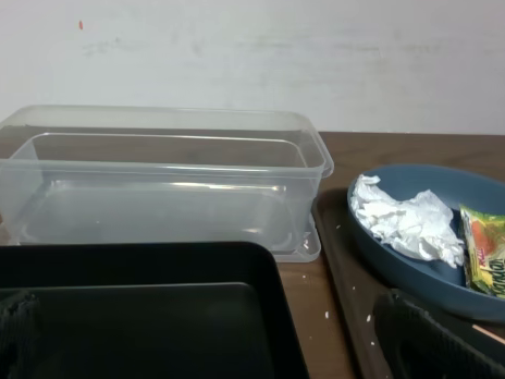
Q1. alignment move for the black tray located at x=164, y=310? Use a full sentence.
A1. Lining up the fingers on the black tray located at x=164, y=310 means moving them 3.5 centimeters to the left and 15.0 centimeters down.

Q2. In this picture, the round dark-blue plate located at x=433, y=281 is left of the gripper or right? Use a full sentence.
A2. In this image, the round dark-blue plate sits on the gripper's right.

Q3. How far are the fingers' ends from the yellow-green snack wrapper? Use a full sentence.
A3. From the fingertips, the distance to the yellow-green snack wrapper comes to 34.3 centimeters.

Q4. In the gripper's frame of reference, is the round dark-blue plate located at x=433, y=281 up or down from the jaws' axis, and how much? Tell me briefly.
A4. You'd move 11.6 centimeters down.

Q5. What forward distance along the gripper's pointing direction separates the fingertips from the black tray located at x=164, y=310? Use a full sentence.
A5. Along the tool axis, the black tray located at x=164, y=310 sits beyond the tool tip by 14.6 centimeters.

